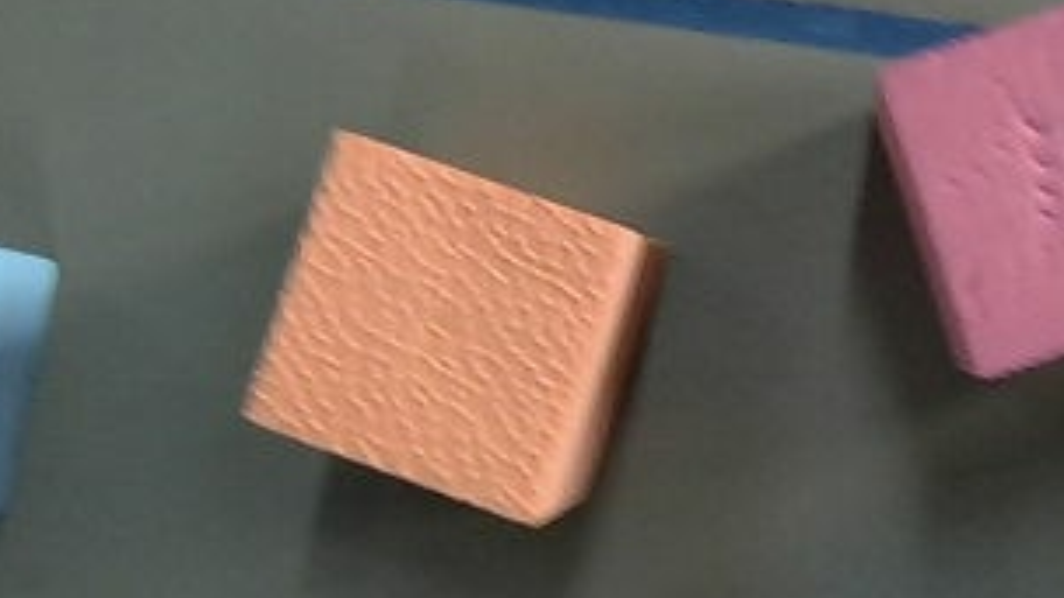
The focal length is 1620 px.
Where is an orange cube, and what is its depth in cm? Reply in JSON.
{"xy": [460, 319], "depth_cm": 31.1}
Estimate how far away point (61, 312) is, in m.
0.380
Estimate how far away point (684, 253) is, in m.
0.366
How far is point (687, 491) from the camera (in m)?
0.366
